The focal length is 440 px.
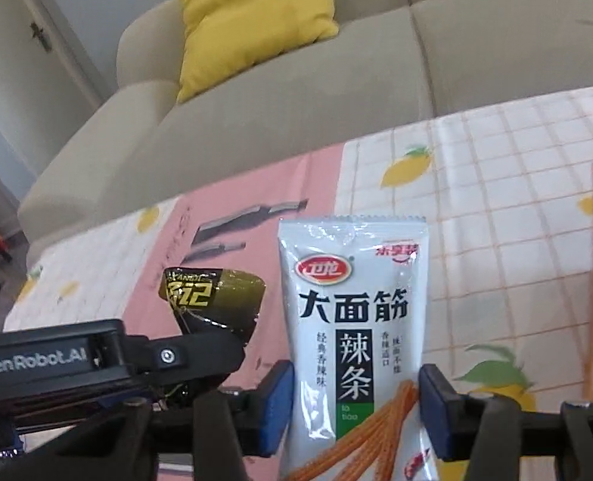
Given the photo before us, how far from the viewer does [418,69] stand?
706 millimetres

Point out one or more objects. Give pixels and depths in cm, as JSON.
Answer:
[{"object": "beige sofa", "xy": [484, 22], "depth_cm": 71.8}, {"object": "white spicy-strip packet", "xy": [356, 319], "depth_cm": 14.2}]

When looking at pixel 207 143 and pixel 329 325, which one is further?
pixel 207 143

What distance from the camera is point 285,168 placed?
62.9 cm

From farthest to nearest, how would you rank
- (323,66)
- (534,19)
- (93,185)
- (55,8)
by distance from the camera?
(55,8) > (93,185) > (323,66) > (534,19)

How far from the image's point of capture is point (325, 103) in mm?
723

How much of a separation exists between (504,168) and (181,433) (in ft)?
1.457

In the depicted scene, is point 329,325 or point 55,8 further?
point 55,8

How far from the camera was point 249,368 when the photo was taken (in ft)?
1.304

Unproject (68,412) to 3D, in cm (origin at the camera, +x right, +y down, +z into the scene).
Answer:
(-7.2, 5.1, 11.8)

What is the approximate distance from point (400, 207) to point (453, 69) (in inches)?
13.03

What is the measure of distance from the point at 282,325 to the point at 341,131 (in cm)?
34.5

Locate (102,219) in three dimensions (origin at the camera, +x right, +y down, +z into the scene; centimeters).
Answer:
(-39.6, -4.7, 84.7)

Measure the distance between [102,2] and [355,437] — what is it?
1.783 meters

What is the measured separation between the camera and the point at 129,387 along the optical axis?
0.122 metres

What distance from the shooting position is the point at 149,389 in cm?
12.8

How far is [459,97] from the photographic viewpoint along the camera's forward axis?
0.589 m

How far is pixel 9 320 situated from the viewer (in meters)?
0.746
